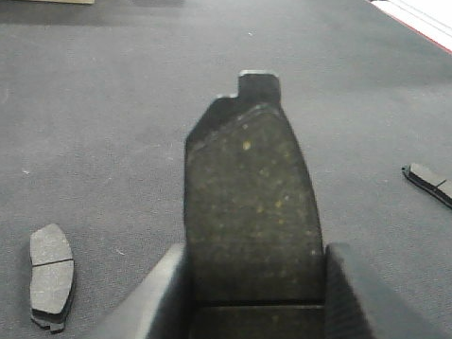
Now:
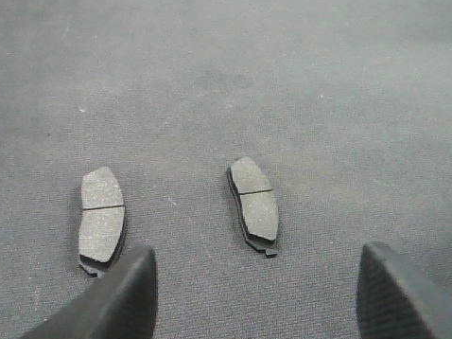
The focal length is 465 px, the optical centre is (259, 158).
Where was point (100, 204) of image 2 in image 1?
[50, 259]
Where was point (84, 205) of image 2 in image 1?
[34, 262]
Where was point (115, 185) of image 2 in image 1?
[63, 240]
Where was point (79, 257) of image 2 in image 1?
[32, 311]
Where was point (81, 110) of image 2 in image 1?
[25, 171]
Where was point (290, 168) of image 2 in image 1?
hidden
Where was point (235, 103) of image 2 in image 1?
[175, 156]
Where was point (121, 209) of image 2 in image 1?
[70, 263]
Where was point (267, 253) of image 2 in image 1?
hidden
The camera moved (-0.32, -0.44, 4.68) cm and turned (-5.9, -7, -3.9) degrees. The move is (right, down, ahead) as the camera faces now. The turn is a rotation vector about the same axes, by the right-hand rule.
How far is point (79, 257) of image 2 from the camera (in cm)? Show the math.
Same point in image 1: (32, 311)
Lens distortion: small
Corrected for the turn = (32, 311) rotated by (5.9, 7, 3.9) degrees = (96, 241)
Parallax in x = 96 - 79 = 17 px
Pixels from centre = 96 - 259 = -163 px
Depth = (focal length × move right - pixels from centre × move ahead) / parallax = (465 × (-0.32) - (-163) × 4.68) / 17 = (-148.8 - (-762.84)) / 17 = 614.04 / 17 = 36.1 cm
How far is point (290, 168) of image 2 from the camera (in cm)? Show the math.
Same point in image 1: hidden, so can't triangulate
Depth by eye ≈ 47.0 cm
